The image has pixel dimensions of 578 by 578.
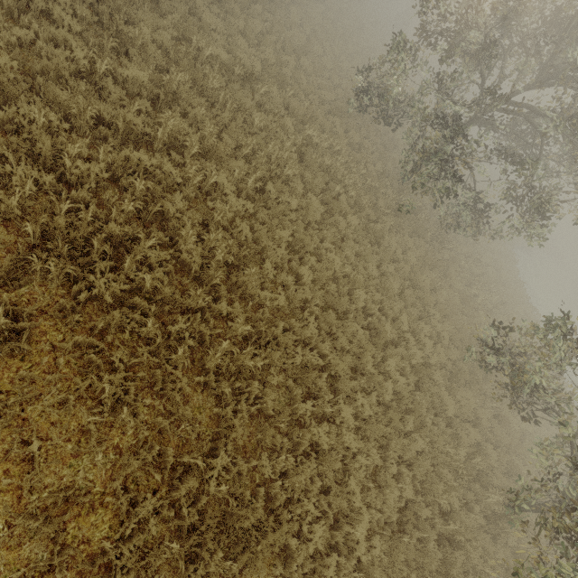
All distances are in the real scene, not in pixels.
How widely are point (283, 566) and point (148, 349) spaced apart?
4.28m

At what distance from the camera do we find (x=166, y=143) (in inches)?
264

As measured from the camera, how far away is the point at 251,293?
21.0 ft

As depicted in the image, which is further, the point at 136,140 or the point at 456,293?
the point at 456,293

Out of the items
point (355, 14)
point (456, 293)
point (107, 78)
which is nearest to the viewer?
point (107, 78)

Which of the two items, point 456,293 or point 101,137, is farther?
point 456,293

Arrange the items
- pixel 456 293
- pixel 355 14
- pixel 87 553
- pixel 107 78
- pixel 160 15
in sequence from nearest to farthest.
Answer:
pixel 87 553 → pixel 107 78 → pixel 160 15 → pixel 456 293 → pixel 355 14

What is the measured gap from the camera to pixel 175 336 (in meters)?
5.28

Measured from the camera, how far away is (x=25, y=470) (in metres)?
3.62

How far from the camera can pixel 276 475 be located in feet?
17.6

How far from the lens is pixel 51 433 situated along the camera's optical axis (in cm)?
378

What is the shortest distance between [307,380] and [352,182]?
8373mm

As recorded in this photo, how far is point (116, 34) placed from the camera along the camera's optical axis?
22.6ft

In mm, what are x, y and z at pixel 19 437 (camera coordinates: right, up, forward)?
(-3254, -1793, 3488)

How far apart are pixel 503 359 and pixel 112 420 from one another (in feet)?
33.5

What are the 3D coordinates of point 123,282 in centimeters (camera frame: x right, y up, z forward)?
(-289, 12, 504)

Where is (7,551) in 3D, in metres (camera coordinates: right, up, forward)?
(-3.18, -2.96, 3.26)

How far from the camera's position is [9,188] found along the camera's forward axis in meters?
4.40

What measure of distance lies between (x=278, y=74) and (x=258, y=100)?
3289 millimetres

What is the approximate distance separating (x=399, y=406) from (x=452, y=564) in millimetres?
3459

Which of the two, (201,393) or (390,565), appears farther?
(390,565)

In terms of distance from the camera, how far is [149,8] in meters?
8.80
